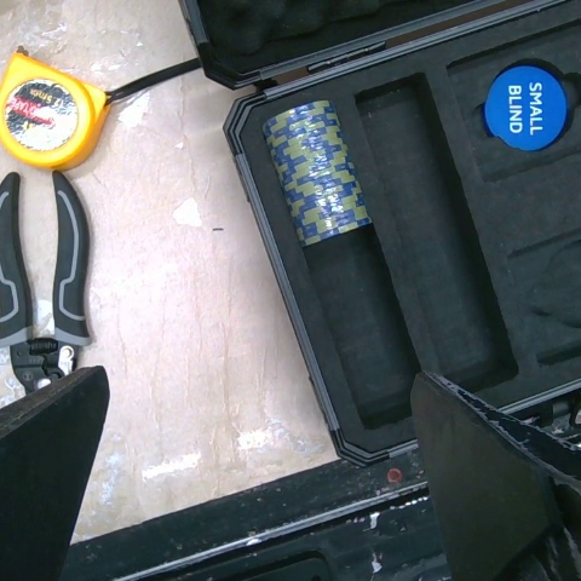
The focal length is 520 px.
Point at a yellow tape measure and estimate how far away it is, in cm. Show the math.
Pixel: (49, 114)
Opposite edges: (25, 162), (66, 73)
Span in pixels = sqrt((66 - 25)**2 + (162 - 73)**2) = 98 px
True span ~ 5.6 cm
Depth = focal length * true span / span in pixels = 520 * 5.6 / 98 = 29.7 cm
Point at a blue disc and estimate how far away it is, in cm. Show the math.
Pixel: (525, 103)
Opposite edges: (490, 89), (564, 126)
Span in pixels = sqrt((564 - 490)**2 + (126 - 89)**2) = 83 px
True span ~ 4.8 cm
Depth = focal length * true span / span in pixels = 520 * 4.8 / 83 = 30.1 cm
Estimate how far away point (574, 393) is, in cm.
30.3
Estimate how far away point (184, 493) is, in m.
0.34
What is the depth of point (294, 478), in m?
0.34
